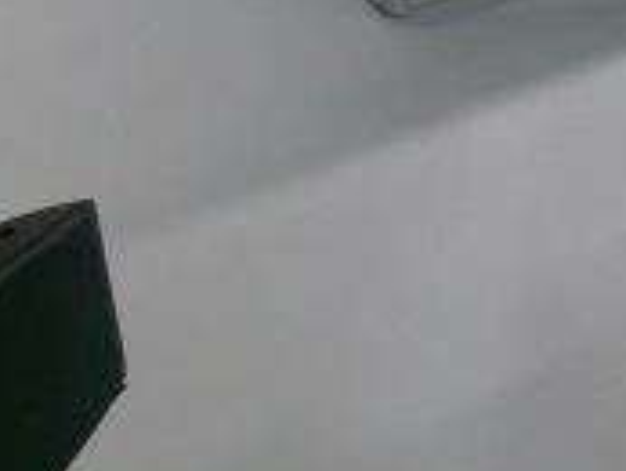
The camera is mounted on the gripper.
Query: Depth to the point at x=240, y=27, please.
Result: 23.4 cm
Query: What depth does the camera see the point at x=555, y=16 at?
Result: 23.5 cm
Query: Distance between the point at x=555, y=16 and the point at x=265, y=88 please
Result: 9.2 cm
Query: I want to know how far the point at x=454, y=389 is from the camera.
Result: 16.2 cm
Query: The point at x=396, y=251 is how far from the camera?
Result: 18.4 cm
